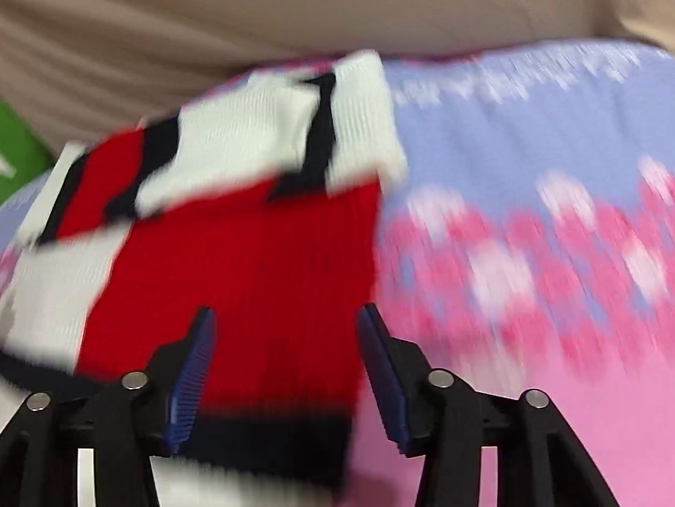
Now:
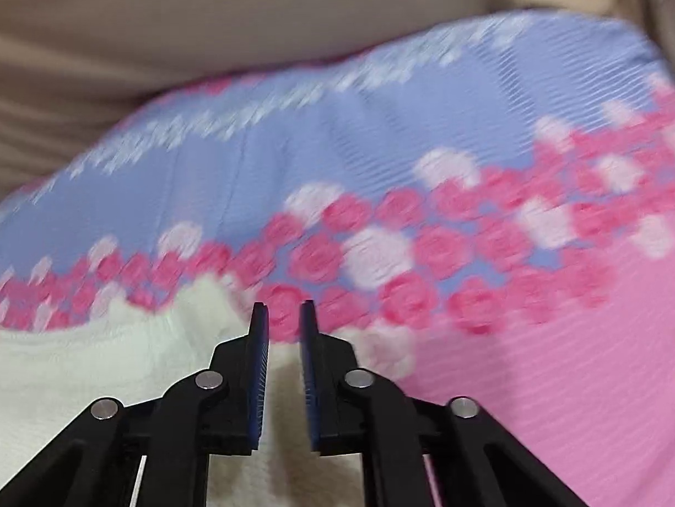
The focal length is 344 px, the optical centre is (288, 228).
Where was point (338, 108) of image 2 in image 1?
[461, 116]
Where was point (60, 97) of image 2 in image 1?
[147, 59]
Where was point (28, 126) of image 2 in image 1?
[108, 84]
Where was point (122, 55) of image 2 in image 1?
[223, 24]
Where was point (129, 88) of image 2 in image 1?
[226, 58]
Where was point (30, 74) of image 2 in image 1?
[118, 32]
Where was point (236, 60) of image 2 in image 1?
[344, 45]
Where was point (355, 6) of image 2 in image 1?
[471, 9]
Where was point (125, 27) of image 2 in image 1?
out of view
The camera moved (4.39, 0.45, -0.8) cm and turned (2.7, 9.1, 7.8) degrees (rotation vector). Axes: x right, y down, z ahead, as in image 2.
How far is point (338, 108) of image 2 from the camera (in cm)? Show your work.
In image 1: (461, 116)
Lens distortion: too large to triangulate
Depth by eye ≈ 29.0 cm
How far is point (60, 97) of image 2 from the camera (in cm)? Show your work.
In image 1: (147, 59)
Lens distortion: too large to triangulate
Depth by eye ≈ 42.1 cm
